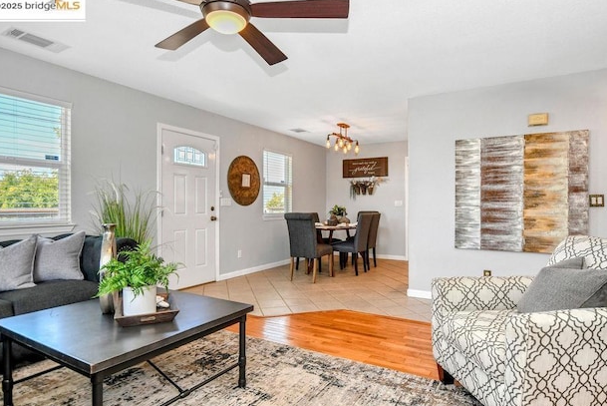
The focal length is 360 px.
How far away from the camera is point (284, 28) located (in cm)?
254

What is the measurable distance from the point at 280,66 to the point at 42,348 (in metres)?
2.67

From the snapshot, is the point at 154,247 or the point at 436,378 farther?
the point at 154,247

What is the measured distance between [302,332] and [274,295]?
1266mm

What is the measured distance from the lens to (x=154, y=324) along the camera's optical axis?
5.74 ft

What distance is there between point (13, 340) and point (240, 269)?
378cm

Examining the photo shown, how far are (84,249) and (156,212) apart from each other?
1.22 metres

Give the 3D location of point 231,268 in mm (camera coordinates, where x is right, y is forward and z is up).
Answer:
(-1037, 5243, -952)

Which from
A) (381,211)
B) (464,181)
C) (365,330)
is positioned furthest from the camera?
(381,211)

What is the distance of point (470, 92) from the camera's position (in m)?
3.81

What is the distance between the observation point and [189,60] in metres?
3.13

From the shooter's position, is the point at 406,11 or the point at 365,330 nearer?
the point at 406,11

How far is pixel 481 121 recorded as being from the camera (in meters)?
3.76

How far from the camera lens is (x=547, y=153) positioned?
136 inches

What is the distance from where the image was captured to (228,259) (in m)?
5.19

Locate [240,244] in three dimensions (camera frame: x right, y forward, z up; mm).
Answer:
(-936, 5410, -626)

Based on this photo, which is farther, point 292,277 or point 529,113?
point 292,277

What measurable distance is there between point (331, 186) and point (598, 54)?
5.09 meters

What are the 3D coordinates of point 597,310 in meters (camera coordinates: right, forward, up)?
(1.20, 1.47, -0.44)

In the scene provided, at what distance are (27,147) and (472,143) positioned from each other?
4.17 meters

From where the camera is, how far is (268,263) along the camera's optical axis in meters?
6.01

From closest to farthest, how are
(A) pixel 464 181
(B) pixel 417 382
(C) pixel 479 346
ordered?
(C) pixel 479 346 < (B) pixel 417 382 < (A) pixel 464 181

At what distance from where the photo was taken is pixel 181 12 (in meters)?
2.35
